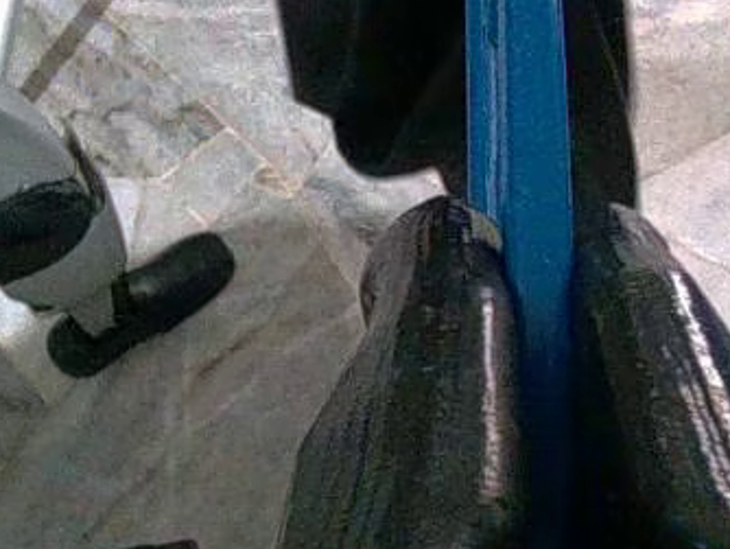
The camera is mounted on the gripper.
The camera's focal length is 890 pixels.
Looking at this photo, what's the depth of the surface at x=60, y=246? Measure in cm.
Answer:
55.6
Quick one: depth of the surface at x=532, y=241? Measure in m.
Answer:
0.079
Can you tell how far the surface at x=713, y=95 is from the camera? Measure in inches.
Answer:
33.5
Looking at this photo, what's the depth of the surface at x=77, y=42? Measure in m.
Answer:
0.931
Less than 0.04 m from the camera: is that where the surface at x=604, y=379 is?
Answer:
nope
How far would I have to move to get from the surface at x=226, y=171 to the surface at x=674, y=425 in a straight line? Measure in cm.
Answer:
83.7
